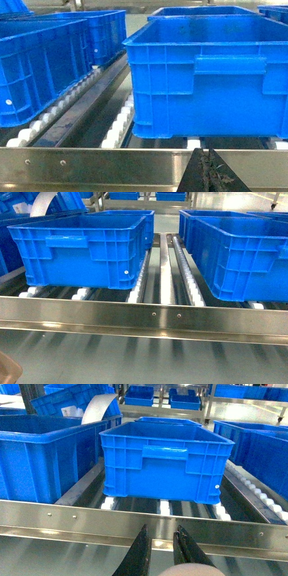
The left/right displacement of the rail at (57, 167) relative to the tool tip is 20 cm left.
The camera depth at the rail at (57, 167) is 42 cm.
